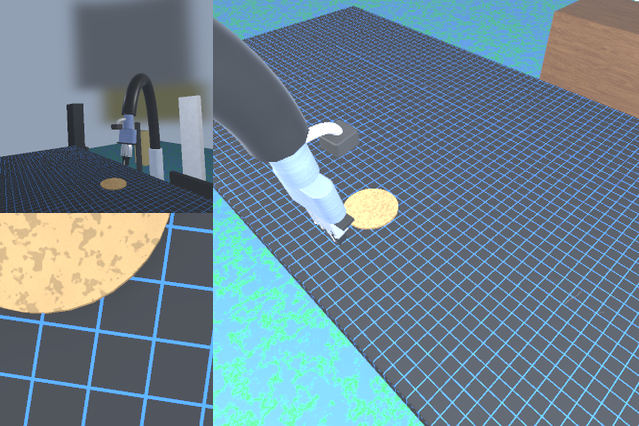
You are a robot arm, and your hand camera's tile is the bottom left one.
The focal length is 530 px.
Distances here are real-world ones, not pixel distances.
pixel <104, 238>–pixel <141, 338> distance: 0.040 m.
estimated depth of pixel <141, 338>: 0.200 m.
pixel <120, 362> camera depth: 0.200 m.
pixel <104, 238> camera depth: 0.200 m.
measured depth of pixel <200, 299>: 0.200 m.
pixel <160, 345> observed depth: 0.199 m.
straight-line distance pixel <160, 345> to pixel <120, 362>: 0.016 m.
